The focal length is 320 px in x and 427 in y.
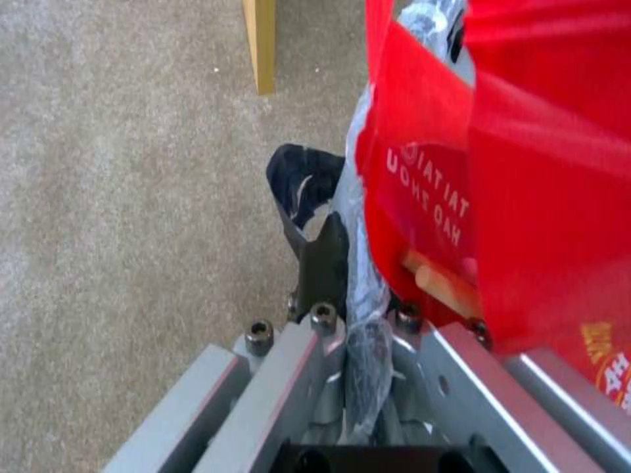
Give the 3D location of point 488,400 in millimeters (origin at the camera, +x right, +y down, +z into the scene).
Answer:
(37, 26, 67)

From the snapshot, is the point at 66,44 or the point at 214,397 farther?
the point at 66,44

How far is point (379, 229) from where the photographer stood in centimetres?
10.6

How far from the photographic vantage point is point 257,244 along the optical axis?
42.1 centimetres

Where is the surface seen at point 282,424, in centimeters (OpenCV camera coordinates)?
(-0.7, 3.0, 6.8)

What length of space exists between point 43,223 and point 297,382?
1.547 ft

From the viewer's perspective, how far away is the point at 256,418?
0.065 metres

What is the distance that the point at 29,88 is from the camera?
1.526 feet

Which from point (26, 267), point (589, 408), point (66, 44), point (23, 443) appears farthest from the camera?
point (66, 44)

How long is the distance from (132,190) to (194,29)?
9.27 inches

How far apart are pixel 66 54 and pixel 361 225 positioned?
0.594 m

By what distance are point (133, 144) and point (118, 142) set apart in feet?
0.071

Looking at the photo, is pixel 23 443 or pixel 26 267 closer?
pixel 23 443

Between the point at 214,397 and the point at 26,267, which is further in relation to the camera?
the point at 26,267

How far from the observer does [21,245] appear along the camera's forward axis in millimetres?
391

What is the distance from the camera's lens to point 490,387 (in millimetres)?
69

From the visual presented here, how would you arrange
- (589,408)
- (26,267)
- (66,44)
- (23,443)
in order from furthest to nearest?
(66,44) > (26,267) > (23,443) > (589,408)

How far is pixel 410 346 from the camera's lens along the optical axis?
9.2cm

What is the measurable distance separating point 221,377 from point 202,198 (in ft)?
1.255

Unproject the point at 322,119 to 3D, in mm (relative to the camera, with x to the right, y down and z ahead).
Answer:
(12, -136, 493)

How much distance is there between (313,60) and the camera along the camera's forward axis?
1.730ft

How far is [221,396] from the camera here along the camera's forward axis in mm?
75
